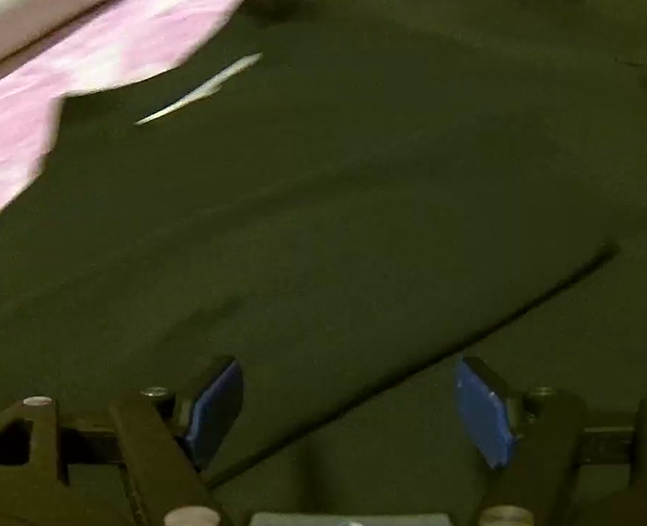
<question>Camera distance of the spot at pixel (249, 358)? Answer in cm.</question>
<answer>21.6</answer>
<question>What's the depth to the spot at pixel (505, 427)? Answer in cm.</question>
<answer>10.0</answer>
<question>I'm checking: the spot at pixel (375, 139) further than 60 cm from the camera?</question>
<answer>Nope</answer>
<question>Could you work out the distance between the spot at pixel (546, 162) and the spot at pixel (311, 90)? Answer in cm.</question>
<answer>13.0</answer>
